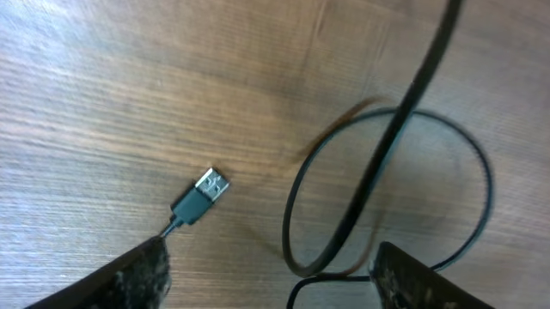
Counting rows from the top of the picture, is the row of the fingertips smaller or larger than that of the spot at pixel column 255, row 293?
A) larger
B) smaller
B
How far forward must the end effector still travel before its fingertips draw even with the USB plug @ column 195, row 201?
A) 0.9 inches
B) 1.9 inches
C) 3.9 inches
B
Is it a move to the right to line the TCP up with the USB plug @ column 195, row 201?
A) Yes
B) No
B
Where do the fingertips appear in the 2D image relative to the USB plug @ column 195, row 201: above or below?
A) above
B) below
B
